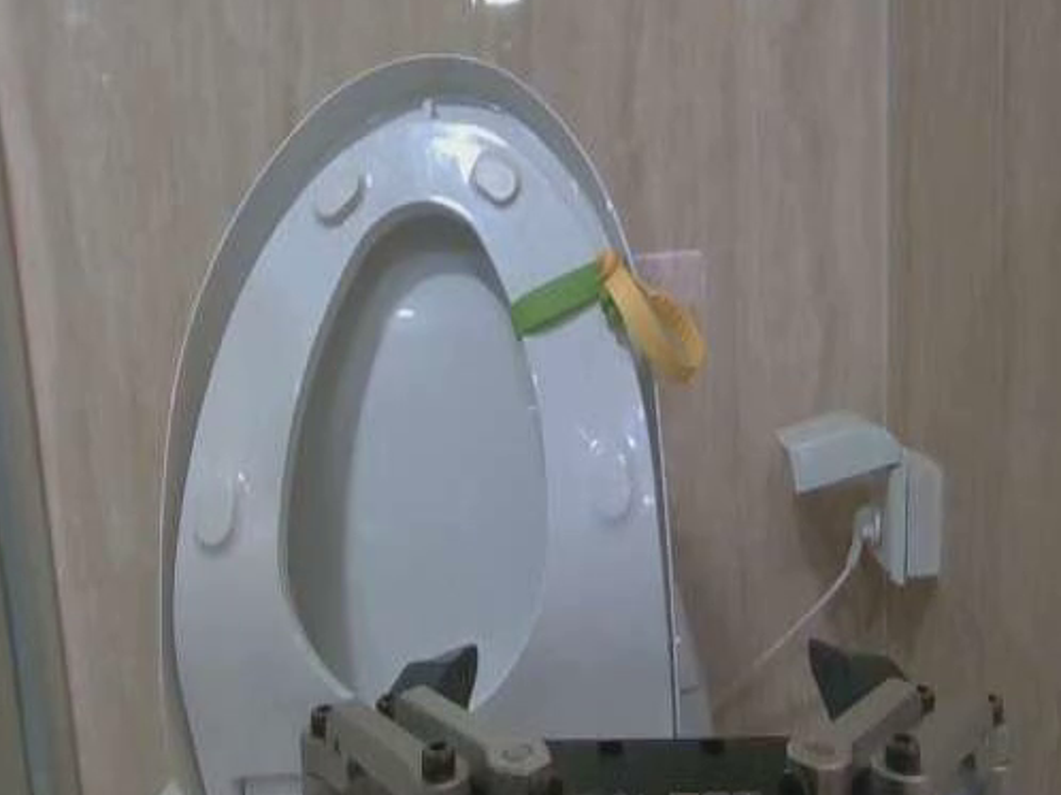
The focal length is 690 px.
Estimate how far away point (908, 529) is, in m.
0.72
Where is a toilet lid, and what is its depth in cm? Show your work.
Pixel: (403, 480)
Edges: (167, 457), (653, 413)
Apparent span = √((653 − 167)² + (457 − 413)²) = 488 px
Physical span ≈ 36.6 cm
Distance = focal length × physical span / apparent span = 690 × 36.6 / 488 = 51.8 cm
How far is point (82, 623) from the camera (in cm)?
83.4
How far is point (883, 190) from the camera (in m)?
0.80
